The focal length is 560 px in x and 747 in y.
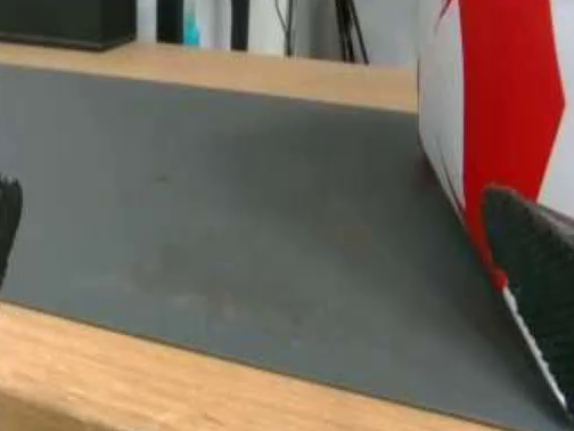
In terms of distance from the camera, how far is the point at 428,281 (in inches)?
12.47

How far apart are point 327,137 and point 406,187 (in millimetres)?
104

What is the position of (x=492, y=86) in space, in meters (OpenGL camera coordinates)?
(0.086, 0.042, -0.249)

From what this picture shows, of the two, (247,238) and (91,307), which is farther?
(247,238)

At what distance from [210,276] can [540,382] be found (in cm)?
15.8

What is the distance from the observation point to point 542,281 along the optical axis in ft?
0.375

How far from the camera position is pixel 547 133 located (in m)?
0.227

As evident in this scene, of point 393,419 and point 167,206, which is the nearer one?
point 393,419

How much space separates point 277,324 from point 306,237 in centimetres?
7.9

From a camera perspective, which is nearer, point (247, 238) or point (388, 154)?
point (247, 238)

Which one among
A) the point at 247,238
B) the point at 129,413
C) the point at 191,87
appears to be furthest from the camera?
the point at 191,87

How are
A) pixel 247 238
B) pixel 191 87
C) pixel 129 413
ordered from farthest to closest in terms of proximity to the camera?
pixel 191 87 > pixel 247 238 > pixel 129 413

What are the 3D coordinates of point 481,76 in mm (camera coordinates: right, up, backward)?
(84, 46, -255)

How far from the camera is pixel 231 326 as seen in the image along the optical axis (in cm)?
26.5

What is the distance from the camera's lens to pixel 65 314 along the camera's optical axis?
10.14 inches

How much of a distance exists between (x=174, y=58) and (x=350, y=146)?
0.369 m

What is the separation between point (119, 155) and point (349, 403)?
0.860ft

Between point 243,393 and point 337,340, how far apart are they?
0.174ft

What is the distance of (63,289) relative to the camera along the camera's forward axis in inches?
10.77

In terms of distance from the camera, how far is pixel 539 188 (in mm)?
234

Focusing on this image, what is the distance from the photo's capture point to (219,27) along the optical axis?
152.2 cm

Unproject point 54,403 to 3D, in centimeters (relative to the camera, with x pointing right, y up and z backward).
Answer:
(-9.7, -5.9, -22.2)

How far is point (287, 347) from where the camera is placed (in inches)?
10.15
